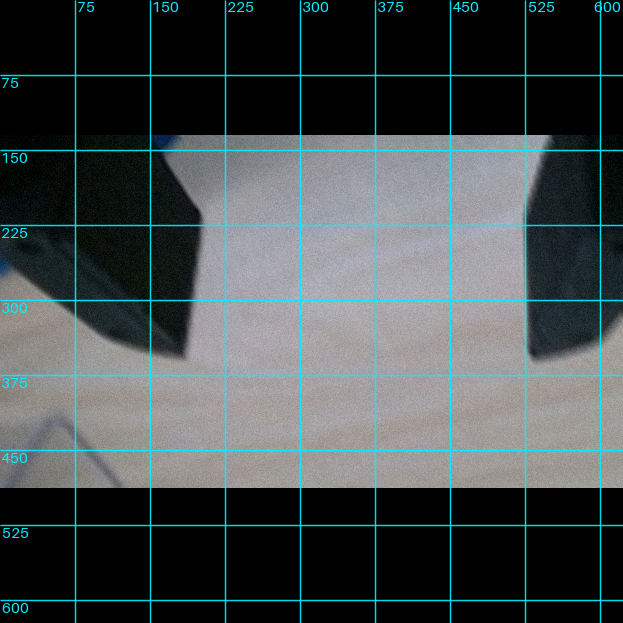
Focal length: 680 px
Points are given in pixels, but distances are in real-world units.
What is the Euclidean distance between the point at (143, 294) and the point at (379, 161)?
around 3.1 inches
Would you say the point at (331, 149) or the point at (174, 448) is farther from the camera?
the point at (174, 448)
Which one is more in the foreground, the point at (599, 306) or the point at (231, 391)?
the point at (599, 306)
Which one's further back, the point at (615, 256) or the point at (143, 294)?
the point at (143, 294)
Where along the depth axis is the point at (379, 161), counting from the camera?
around 6.2 inches
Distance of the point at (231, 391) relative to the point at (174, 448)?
around 1.4 inches
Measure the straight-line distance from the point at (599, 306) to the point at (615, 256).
around 0.6 inches
